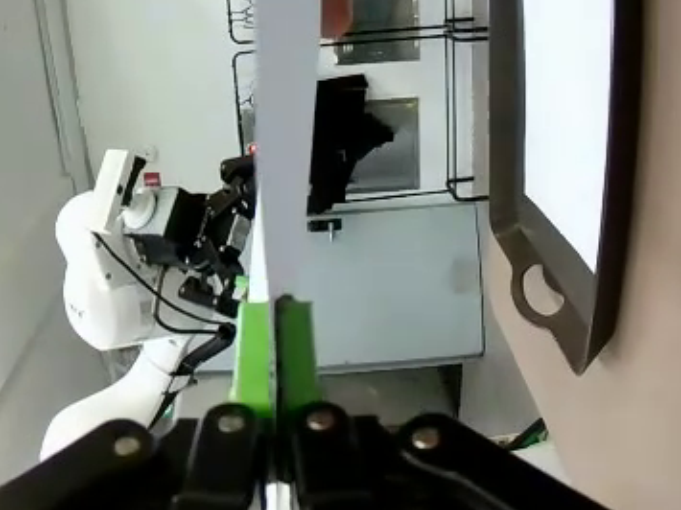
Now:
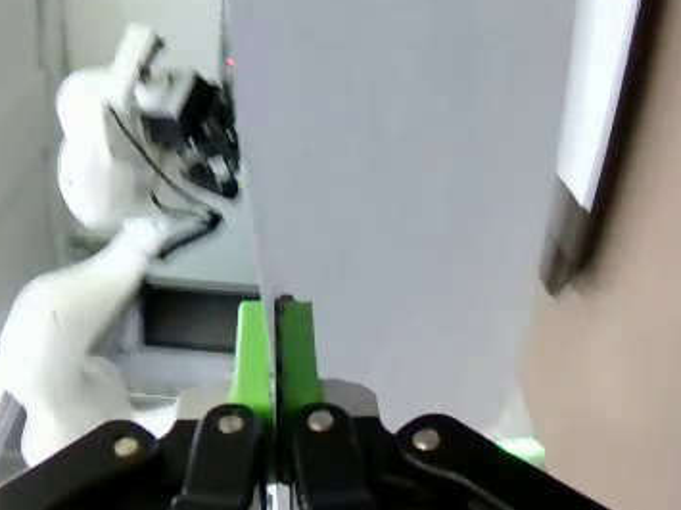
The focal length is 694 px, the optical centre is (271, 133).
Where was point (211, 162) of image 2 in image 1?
[209, 279]
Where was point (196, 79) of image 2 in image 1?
[181, 194]
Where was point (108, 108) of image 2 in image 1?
[96, 236]
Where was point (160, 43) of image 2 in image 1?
[141, 161]
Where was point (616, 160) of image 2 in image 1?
[622, 222]
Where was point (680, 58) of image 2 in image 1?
[670, 109]
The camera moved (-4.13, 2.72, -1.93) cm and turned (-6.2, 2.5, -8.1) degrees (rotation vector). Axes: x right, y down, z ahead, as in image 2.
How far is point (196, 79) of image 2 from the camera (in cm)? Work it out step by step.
Match in image 1: (181, 194)
Lens distortion: small
With the camera's turn undone = (181, 194) rotated by (6.2, -2.5, 8.1) degrees = (148, 104)
Parallax in x = 148 - 196 = -48 px
Pixels from centre = 148 - 271 = -123 px
Depth = (focal length * move right - pixels from centre * move ahead) / parallax = (694 * (-4.13) - (-123) * (-1.93)) / (-48) = (-2866.22 - 237.39) / (-48) = -3103.61 / (-48) = 64.7 cm
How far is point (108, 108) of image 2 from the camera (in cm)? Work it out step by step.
Match in image 1: (96, 236)
Lens distortion: small
With the camera's turn undone = (96, 236) rotated by (6.2, -2.5, 8.1) degrees = (57, 133)
Parallax in x = 57 - 108 = -51 px
Pixels from centre = 57 - 271 = -214 px
Depth = (focal length * move right - pixels from centre * move ahead) / parallax = (694 * (-4.13) - (-214) * (-1.93)) / (-51) = (-2866.22 - 413.02) / (-51) = -3279.24 / (-51) = 64.3 cm
